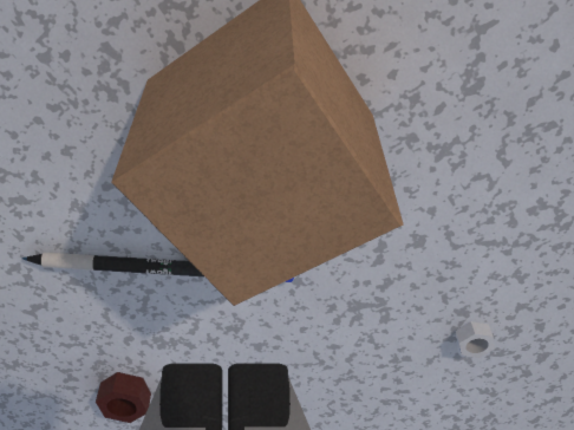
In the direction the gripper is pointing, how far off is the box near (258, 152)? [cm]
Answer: 8.2 cm
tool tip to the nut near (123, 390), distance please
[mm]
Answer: 247 mm
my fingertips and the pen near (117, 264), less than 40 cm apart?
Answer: yes
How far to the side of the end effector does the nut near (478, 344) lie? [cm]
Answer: 12.6 cm to the right
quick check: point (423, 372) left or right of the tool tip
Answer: right
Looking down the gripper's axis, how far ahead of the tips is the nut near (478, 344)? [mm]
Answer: 144 mm
